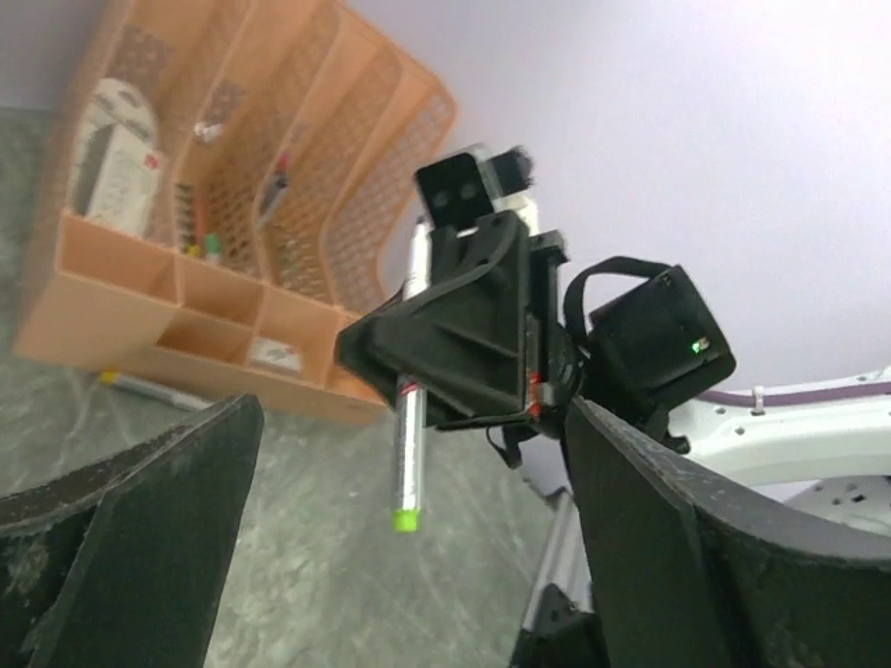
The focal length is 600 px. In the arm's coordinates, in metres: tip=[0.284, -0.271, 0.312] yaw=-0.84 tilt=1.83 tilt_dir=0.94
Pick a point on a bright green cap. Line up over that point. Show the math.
Bright green cap: pixel (403, 515)
Where the gripper would land: below the image
Gap right in the image ~ 0.036 m
Gap up in the image ~ 0.024 m
Image right, in the arm's axes = (cos(yaw), sin(yaw)) = (cos(-0.84), sin(-0.84)) = (0.667, -0.745)
Image up, in the arm's axes = (-sin(yaw), cos(yaw)) = (0.745, 0.667)
Move = gap right * image right + gap up * image up = 0.036 * (0.667, -0.745) + 0.024 * (0.745, 0.667) = (0.042, -0.011) m
Target = tip + move = (0.284, -0.271) + (0.042, -0.011) = (0.326, -0.282) m
Distance to move = sqrt(0.042**2 + (-0.011)**2) = 0.043 m
Lined up before the move (within 0.02 m)? 0.043 >= 0.02, so no
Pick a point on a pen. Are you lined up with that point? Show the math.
Pen: pixel (411, 395)
Where the gripper would land: below the image
Gap right in the image ~ 0.026 m
Gap up in the image ~ 0.067 m
Image right, in the arm's axes = (cos(yaw), sin(yaw)) = (cos(-0.84), sin(-0.84)) = (0.667, -0.745)
Image up, in the arm's axes = (-sin(yaw), cos(yaw)) = (0.745, 0.667)
Move = gap right * image right + gap up * image up = 0.026 * (0.667, -0.745) + 0.067 * (0.745, 0.667) = (0.067, 0.025) m
Target = tip + move = (0.284, -0.271) + (0.067, 0.025) = (0.351, -0.246) m
Distance to move = sqrt(0.067**2 + 0.025**2) = 0.072 m
Lined up (within 0.02 m)? 0.072 >= 0.02, so no
